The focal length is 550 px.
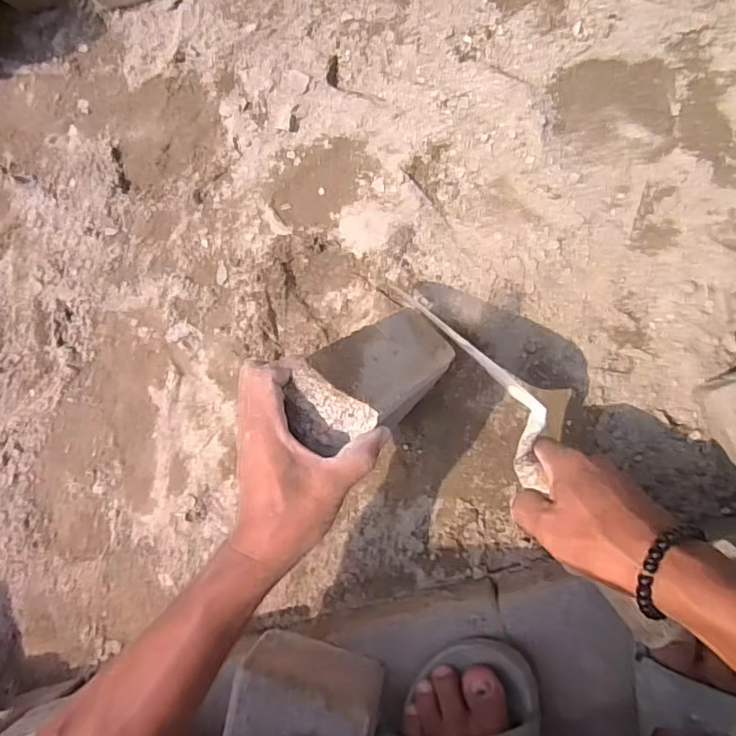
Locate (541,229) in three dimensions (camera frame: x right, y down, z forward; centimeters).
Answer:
(16.1, -13.1, 49.7)

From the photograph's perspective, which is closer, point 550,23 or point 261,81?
point 550,23

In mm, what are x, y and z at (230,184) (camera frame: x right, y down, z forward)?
(-144, -194, 555)

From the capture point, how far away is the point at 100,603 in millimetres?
597

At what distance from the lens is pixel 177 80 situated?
56.6 centimetres

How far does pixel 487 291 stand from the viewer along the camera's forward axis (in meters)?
0.505

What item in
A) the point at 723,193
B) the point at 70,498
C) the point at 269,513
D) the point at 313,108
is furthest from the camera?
the point at 70,498

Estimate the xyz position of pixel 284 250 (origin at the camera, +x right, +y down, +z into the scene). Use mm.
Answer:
(-84, -120, 538)

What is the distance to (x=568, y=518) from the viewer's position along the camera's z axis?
0.362 metres

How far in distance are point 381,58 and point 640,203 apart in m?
0.286

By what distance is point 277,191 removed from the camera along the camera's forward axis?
0.544m

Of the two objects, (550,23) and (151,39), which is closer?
(550,23)

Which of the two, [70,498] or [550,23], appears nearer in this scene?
[550,23]

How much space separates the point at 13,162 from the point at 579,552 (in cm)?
69.8

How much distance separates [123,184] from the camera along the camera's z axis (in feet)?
1.919

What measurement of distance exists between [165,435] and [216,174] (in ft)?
0.914

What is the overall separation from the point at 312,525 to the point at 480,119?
0.391 metres

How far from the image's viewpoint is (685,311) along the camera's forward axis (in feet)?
1.522

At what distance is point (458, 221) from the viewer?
0.510 meters

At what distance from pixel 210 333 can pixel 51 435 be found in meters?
0.218

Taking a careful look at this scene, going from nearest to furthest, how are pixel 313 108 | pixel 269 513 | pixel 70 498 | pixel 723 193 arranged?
pixel 269 513 → pixel 723 193 → pixel 313 108 → pixel 70 498

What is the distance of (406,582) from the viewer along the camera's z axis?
52.7 centimetres

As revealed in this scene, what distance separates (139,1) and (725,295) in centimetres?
66.6
